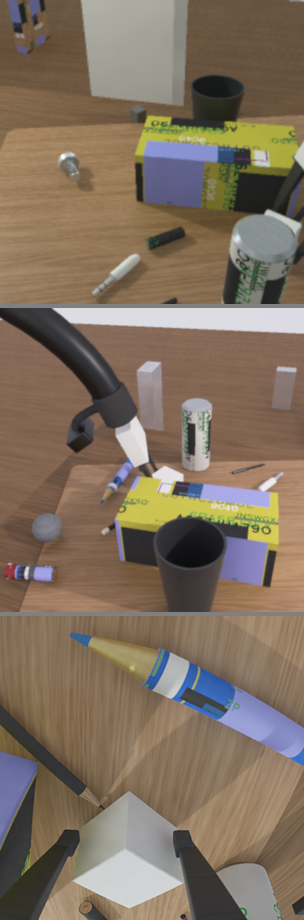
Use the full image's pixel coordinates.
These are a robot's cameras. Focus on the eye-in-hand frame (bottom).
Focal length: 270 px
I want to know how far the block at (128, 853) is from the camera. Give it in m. About 0.120 m.
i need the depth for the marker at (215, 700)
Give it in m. About 0.107 m.
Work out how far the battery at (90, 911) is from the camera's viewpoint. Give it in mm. About 215 mm.
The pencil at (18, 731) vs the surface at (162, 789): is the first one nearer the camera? Yes.
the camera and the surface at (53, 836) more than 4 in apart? Yes.
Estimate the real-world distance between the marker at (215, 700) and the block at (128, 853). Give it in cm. About 7.7 cm.
